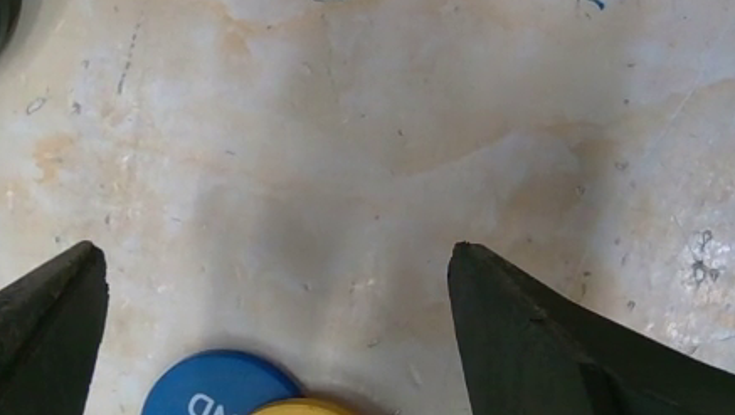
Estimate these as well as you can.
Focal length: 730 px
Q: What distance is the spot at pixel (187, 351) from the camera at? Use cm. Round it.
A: Somewhere near 19 centimeters.
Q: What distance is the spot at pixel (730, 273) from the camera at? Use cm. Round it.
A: Somewhere near 16 centimeters.
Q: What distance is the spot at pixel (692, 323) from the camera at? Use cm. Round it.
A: Somewhere near 16 centimeters.
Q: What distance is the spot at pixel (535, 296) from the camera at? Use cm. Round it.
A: Somewhere near 11 centimeters.
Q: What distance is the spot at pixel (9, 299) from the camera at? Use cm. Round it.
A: Somewhere near 10 centimeters.
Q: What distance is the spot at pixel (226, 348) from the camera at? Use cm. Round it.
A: Somewhere near 18 centimeters.
